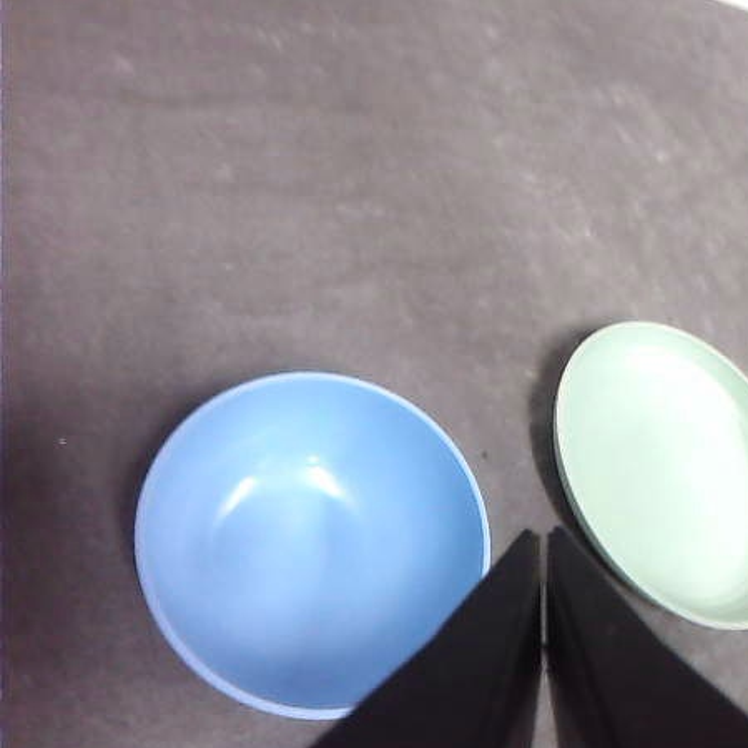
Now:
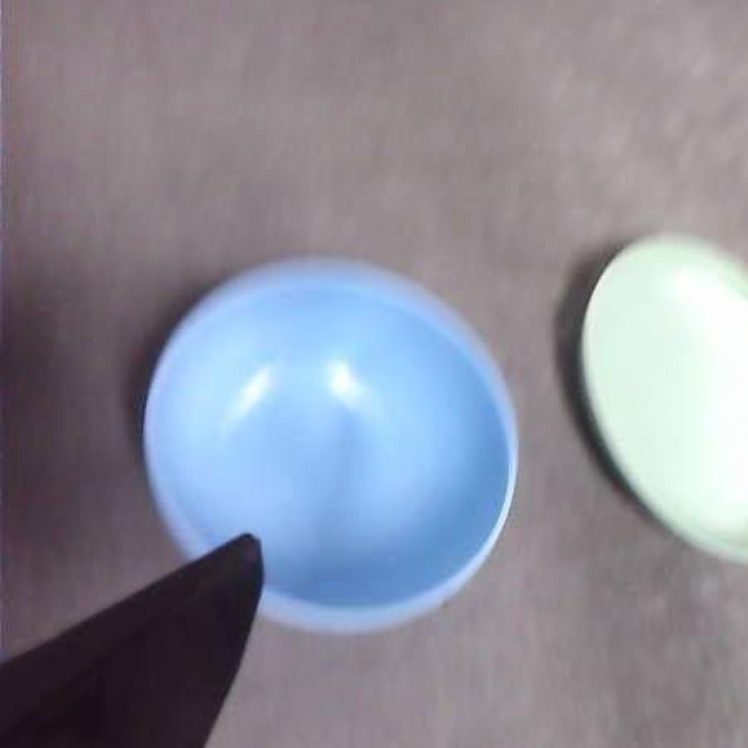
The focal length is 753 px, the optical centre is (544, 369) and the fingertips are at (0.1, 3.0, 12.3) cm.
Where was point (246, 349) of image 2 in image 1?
[231, 456]
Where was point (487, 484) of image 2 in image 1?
[462, 573]
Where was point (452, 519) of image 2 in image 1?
[431, 610]
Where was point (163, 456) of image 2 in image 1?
[151, 565]
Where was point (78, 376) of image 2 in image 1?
[76, 493]
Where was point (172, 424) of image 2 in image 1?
[160, 533]
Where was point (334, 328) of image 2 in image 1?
[315, 428]
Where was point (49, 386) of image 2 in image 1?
[48, 505]
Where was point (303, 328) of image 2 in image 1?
[285, 431]
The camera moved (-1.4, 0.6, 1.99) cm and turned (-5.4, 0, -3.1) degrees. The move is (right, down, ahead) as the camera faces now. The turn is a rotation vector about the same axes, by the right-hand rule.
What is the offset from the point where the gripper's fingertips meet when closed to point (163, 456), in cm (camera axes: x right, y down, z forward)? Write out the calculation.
In image 1: (151, 565)
Lens distortion: small, but the shift is too small to rely on once the turn is undone
Depth ≈ 25.5 cm
Right of the camera = (x - centre x) * depth / focal length = (163 - 544) * 25.5 / 753 = -12.9 cm
Down from the camera = (y - centre y) * depth / focal length = (456 - 369) * 25.5 / 753 = 2.9 cm
From the fingertips = (right, down, depth) - fingertips = (-12.9, 2.9, 25.5) - (0.1, 3.0, 12.3) = (-13.0, -0.1, 13.2) cm
Between the fingers? no
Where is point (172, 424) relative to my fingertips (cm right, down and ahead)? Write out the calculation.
In image 1: (160, 533)
Lens distortion: small, but the shift is too small to rely on once the turn is undone
Depth ≈ 26.2 cm
Right of the camera = (x - centre x) * depth / focal length = (172 - 544) * 26.2 / 753 = -12.9 cm
Down from the camera = (y - centre y) * depth / focal length = (424 - 369) * 26.2 / 753 = 1.9 cm
From the fingertips = (right, down, depth) - fingertips = (-12.9, 1.9, 26.2) - (0.1, 3.0, 12.3) = (-13.0, -1.1, 13.9) cm
Between the fingers? no
